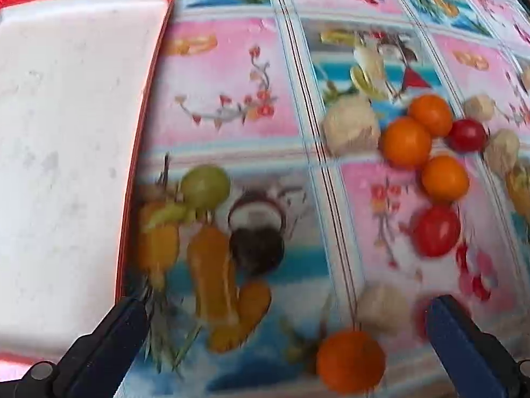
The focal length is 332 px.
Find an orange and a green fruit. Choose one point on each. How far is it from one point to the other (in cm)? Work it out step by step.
Orange: pixel (350, 360), depth ≈ 14.1 cm
Green fruit: pixel (206, 184), depth ≈ 17.2 cm
Difference in the image plane ≈ 11.0 cm
Depth difference = 17.2 − 14.1 = 3.1 cm
Distance = √(difference in the image plane² + depth difference²) = √(11.0² + 3.1²) = 11.4 cm
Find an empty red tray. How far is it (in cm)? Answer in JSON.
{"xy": [22, 171], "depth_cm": 16.3}
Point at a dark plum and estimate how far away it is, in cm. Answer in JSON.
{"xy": [257, 250], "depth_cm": 16.4}
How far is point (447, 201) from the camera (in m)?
0.202
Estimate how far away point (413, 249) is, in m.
0.201
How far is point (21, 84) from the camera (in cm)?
18.4
